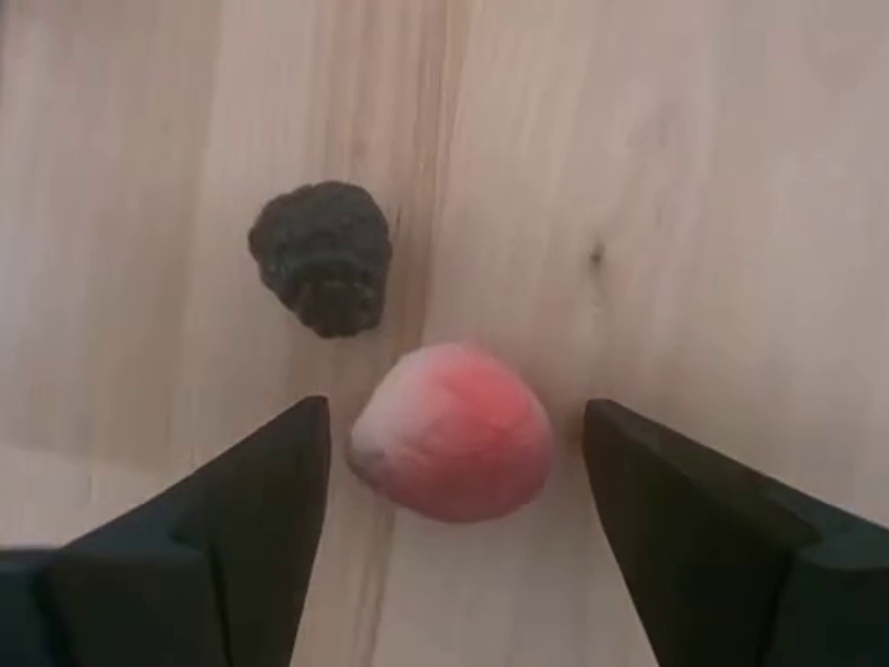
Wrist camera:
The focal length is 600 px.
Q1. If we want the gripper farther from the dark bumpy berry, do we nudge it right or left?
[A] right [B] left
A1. A

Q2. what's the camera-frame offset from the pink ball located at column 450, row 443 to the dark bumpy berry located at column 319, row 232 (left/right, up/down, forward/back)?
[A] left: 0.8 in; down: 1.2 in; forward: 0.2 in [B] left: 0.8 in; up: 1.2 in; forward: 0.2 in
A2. B

